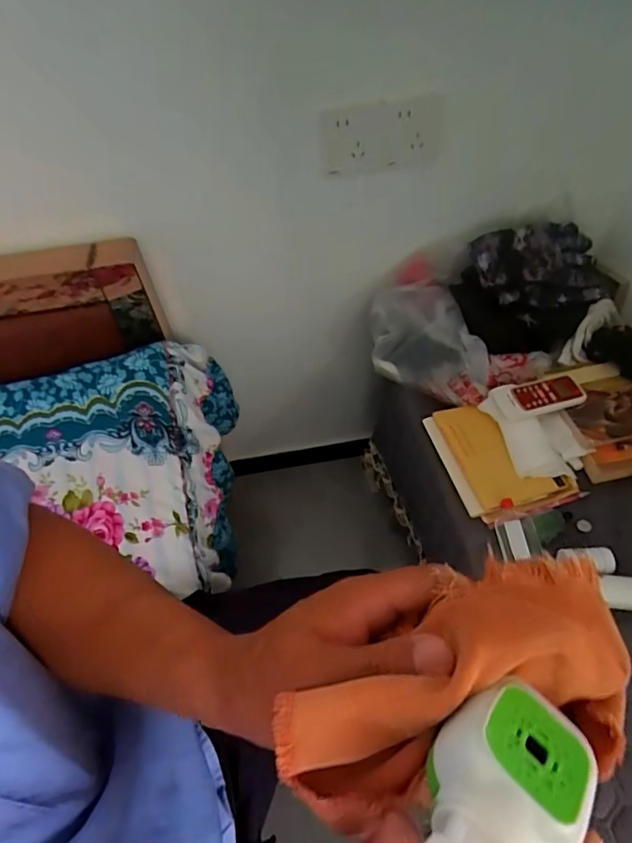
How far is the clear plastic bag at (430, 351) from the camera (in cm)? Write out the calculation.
Opposite edges: (439, 285), (440, 398)
True span ≈ 18.8 cm
Span in the image = √((440 − 439)² + (398 − 285)²) = 113 px
Focal length ≈ 490 px
Distance from the camera = focal length × true span / span in the image = 490 × 18.8 / 113 = 81.5 cm
